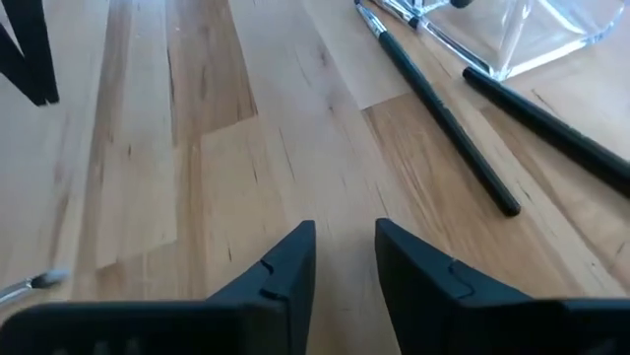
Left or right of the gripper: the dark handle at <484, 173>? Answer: Hmm, right.
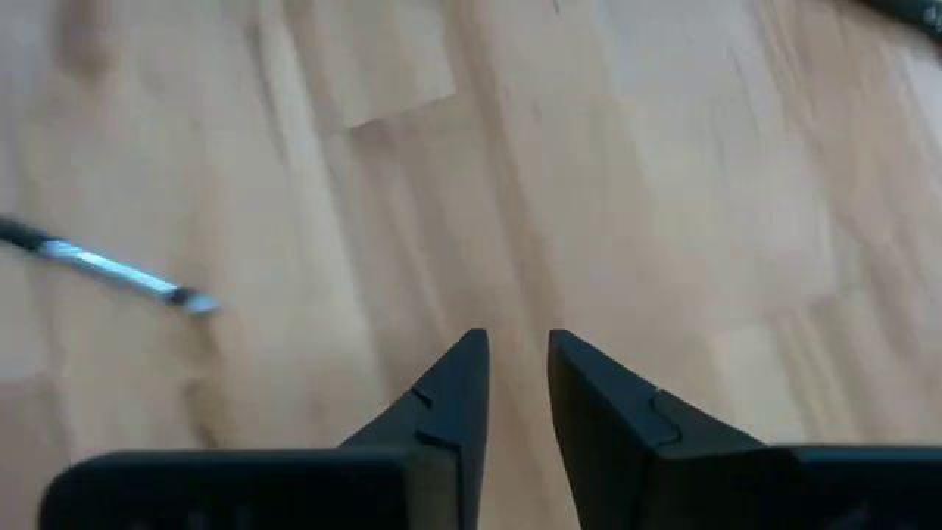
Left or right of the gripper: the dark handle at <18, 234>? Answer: Hmm, left.
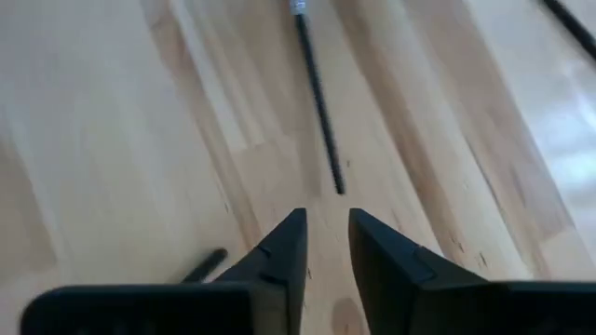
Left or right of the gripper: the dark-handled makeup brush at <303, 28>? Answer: Hmm, left.
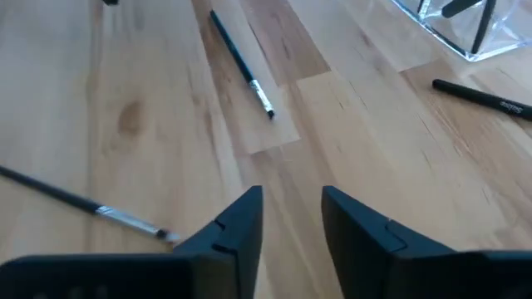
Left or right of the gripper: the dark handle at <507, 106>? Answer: Hmm, right.
